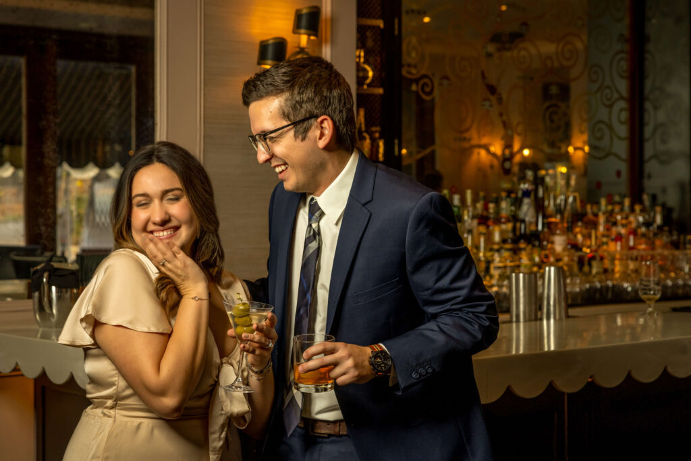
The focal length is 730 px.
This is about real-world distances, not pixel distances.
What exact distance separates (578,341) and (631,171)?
118 inches

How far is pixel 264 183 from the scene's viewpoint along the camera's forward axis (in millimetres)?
4176

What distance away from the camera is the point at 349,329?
5.79 feet

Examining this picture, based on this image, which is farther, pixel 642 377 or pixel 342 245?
pixel 642 377

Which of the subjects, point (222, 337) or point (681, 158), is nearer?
point (222, 337)

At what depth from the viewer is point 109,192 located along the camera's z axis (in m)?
4.07

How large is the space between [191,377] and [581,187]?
4093mm

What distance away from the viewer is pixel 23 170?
387cm

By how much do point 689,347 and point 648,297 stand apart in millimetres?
607

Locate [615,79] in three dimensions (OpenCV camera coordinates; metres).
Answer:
(1.98, -1.11, 5.37)

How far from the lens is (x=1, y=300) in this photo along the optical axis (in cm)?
370

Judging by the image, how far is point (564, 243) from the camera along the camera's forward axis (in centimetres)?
445

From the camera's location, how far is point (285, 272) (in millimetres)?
1934

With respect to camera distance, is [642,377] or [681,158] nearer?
[642,377]

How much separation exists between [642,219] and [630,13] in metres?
1.56

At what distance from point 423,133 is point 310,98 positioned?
2.93 metres

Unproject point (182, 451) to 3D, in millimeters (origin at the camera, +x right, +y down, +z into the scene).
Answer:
(-399, 542, 1792)

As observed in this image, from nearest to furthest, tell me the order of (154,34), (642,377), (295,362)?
1. (295,362)
2. (642,377)
3. (154,34)

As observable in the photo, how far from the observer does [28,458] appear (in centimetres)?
337

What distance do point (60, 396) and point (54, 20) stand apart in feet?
6.58

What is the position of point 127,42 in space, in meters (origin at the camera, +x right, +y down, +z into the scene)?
(-1.19, -1.03, 4.01)

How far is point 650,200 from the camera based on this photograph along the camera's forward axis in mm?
5562

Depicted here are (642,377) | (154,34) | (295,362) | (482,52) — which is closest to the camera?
(295,362)
